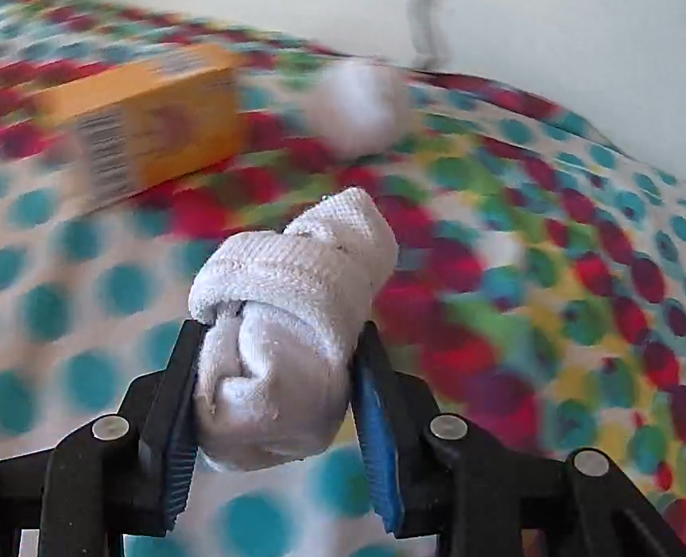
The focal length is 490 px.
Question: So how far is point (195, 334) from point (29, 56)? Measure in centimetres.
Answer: 28.6 cm

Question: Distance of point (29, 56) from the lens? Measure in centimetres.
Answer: 25.8 cm

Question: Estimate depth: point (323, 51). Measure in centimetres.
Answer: 30.2 cm

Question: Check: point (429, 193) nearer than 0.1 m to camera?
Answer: No

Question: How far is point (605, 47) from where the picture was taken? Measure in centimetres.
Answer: 25.1 cm

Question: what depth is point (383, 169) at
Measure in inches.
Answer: 9.5 in

